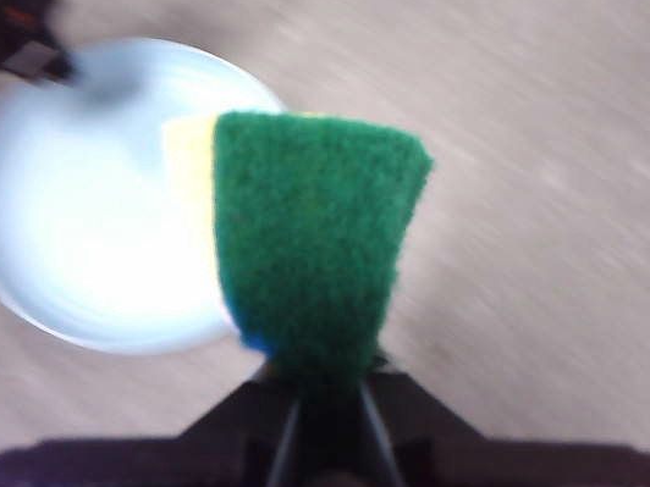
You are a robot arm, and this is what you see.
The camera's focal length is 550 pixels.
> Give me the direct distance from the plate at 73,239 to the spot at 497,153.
323 mm
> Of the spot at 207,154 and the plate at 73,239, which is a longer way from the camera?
the plate at 73,239
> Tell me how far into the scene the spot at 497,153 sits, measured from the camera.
448 mm
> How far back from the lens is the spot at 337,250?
97 mm
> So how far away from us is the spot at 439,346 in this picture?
366 mm
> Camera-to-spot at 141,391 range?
323 mm
